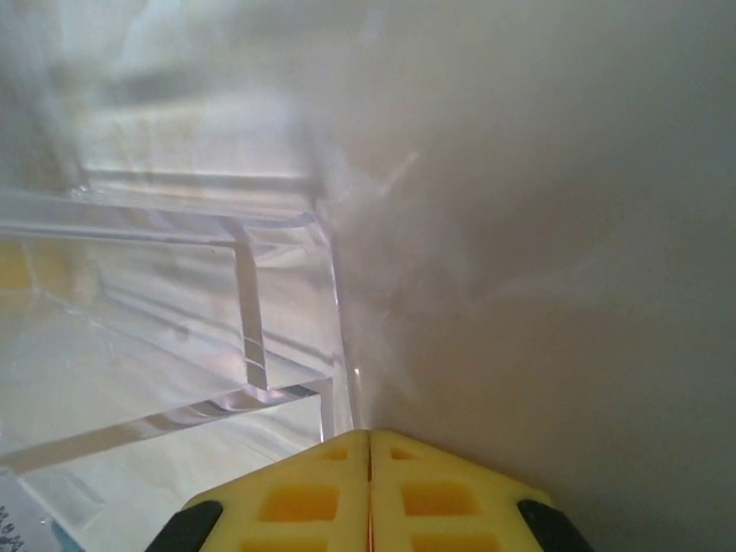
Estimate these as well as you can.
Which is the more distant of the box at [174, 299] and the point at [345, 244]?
box at [174, 299]
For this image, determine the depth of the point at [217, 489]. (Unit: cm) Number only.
6.7
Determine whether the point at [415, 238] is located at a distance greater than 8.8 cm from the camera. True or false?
false
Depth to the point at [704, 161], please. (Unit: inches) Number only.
1.7
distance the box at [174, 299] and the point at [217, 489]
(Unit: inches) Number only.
2.8
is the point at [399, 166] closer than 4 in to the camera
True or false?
true
